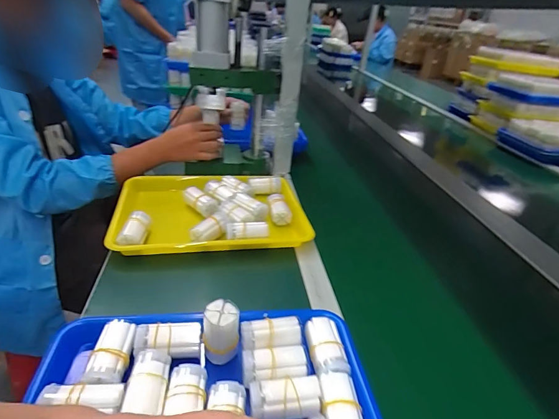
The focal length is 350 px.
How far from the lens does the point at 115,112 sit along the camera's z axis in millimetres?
999

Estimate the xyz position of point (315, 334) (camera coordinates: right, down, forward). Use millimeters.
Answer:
(44, 153, 426)

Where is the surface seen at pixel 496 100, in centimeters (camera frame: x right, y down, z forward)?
(90.5, -45.5, 145.6)

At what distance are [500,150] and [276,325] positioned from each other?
1321mm

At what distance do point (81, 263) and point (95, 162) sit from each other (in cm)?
26.1

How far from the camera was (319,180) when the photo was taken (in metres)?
1.157

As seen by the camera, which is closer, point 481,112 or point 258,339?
point 258,339

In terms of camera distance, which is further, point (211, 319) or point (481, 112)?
point (481, 112)

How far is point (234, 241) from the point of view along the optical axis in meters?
0.562

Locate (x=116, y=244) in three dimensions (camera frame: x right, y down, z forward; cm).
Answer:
(-24.8, 5.3, 53.0)

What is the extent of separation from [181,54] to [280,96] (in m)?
0.533

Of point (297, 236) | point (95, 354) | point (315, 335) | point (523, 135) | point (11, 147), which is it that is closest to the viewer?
point (95, 354)

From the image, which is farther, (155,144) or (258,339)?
(155,144)

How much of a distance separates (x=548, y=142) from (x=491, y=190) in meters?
0.336

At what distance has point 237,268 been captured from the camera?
1.895ft

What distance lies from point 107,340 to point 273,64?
60.3 cm

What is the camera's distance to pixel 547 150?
3.936ft

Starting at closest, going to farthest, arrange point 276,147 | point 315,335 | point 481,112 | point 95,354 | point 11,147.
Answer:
point 95,354
point 315,335
point 11,147
point 276,147
point 481,112

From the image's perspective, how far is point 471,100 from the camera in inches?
67.07

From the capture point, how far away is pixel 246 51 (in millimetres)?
977

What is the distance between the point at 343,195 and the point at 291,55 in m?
0.580

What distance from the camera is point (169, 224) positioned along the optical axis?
0.786 m

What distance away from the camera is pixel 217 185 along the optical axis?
0.708 m
